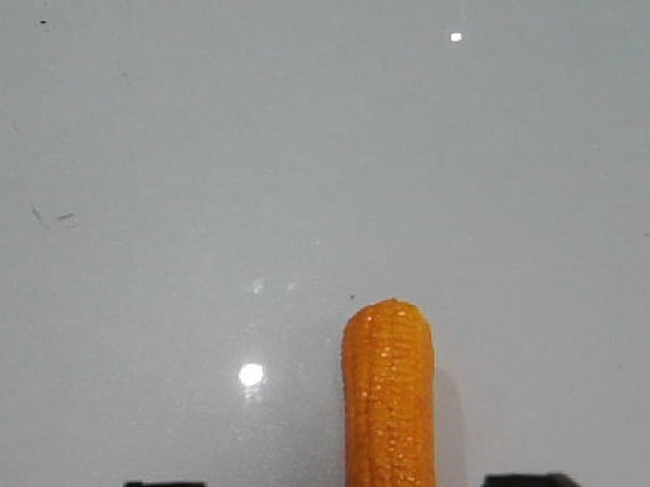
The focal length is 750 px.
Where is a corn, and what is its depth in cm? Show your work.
Position in the image: (388, 349)
Edges: (346, 448), (433, 447)
Size in the image = √((433 - 346)² + (448 - 447)²) = 87 px
Real size ≈ 3.8 cm
Depth = focal length × real size / size in the image = 750 × 3.8 / 87 = 32.8 cm
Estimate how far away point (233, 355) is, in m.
0.408
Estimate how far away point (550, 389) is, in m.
0.369
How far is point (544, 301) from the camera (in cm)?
39.6
